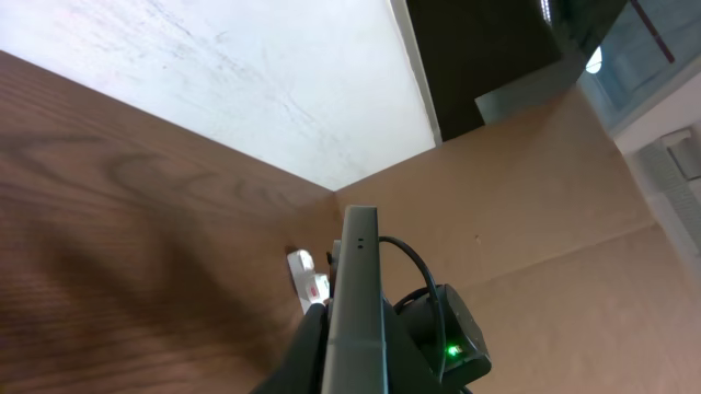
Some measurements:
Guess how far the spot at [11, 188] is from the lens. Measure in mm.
I'd estimate 297 millimeters.
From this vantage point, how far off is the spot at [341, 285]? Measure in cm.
8.7 centimeters from the camera.
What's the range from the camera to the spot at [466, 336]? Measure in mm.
Around 245 millimeters.
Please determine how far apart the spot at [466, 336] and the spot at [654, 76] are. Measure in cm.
The distance is about 324.0 centimeters.
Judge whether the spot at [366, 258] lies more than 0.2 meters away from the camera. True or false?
False.
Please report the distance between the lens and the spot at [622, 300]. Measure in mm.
I'd say 848 millimeters.
